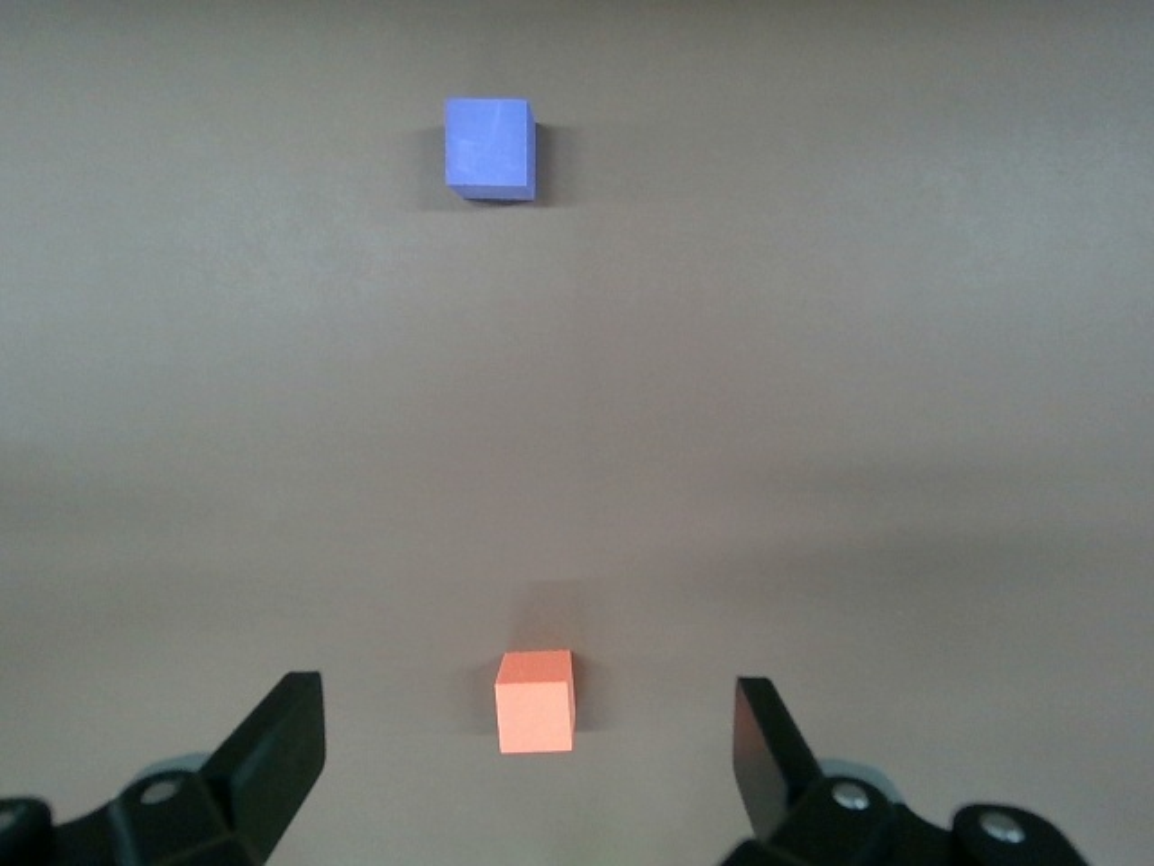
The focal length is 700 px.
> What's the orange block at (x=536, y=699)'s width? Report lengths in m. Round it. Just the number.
0.06
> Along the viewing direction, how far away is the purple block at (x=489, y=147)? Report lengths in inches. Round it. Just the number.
19
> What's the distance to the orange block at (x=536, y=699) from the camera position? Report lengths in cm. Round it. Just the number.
58
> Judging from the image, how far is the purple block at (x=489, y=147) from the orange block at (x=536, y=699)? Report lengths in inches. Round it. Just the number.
17
